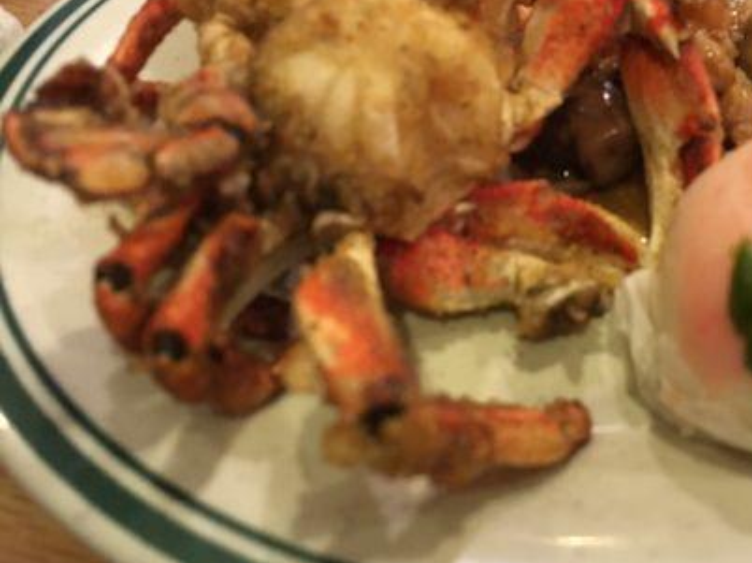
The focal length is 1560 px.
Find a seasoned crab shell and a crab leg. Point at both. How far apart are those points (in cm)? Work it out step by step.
Seasoned crab shell: pixel (384, 101), depth ~ 36.9 cm
Crab leg: pixel (395, 389), depth ~ 31.9 cm
Gap across the image ~ 6.3 cm
Depth gap = 36.9 - 31.9 = 5.0 cm
Straight-line distance = sqrt(gap across the image**2 + depth gap**2) = sqrt(6.3**2 + 5.0**2) = 8.0 cm
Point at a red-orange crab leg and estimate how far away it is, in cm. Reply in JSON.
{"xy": [464, 440], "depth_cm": 32.7}
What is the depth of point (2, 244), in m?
0.393
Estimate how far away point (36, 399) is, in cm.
35.5
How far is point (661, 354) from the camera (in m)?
0.367
